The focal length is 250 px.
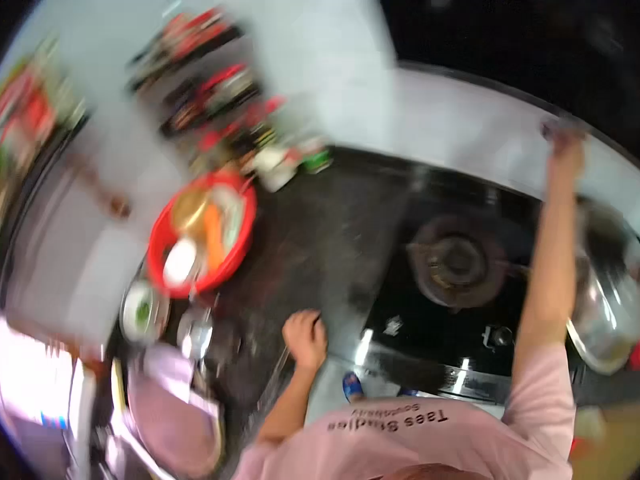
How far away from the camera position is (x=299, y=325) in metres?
0.536

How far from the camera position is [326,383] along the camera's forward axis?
3.748ft

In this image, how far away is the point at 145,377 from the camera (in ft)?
1.780

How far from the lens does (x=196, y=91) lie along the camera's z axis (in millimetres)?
544

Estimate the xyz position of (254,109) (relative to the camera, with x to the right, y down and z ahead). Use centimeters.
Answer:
(-20.3, -38.6, 64.5)

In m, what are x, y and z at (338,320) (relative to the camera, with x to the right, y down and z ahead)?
(0.039, 0.180, 0.530)

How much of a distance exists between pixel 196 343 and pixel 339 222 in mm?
497

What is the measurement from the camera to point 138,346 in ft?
1.743

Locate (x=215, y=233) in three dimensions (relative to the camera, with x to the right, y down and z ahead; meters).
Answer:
(-0.294, -0.016, 0.652)

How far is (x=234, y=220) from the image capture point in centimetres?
68.7

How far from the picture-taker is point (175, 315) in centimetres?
64.5

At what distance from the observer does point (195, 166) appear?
0.715 metres

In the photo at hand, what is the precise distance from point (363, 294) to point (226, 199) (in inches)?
18.73

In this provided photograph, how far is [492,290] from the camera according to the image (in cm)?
46.4
